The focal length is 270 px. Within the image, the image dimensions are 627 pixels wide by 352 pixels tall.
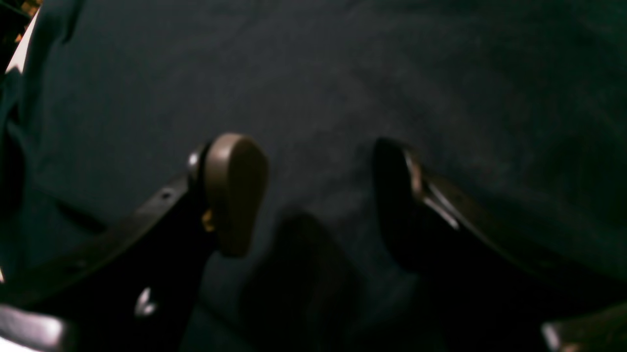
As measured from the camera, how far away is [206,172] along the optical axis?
79 mm

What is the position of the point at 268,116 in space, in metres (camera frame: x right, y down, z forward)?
(-0.028, -0.036, 0.161)

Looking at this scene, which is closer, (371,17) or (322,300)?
(322,300)

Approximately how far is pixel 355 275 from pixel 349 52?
12.0 cm

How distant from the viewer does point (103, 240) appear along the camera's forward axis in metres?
0.062

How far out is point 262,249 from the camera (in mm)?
119

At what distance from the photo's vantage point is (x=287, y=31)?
173mm

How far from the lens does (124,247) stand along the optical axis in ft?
0.193

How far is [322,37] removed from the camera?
6.35 inches

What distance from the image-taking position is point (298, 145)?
0.147 m

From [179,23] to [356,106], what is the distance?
17.2 centimetres

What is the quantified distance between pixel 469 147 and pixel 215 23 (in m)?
0.192

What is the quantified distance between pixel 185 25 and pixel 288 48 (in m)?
0.103

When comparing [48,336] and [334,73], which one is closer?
[48,336]

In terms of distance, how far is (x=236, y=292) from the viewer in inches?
4.59

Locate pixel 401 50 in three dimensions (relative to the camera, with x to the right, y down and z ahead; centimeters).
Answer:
(4.7, -6.7, 14.3)

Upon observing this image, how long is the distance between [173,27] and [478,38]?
220 millimetres

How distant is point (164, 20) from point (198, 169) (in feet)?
0.694

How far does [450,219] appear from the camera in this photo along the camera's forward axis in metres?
0.069

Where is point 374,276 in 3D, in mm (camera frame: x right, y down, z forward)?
(23, 38, 102)

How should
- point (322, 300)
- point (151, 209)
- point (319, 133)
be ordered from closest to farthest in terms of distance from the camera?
1. point (151, 209)
2. point (322, 300)
3. point (319, 133)

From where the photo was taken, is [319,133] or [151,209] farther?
[319,133]

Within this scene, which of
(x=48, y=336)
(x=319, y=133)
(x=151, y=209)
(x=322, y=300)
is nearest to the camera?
(x=48, y=336)
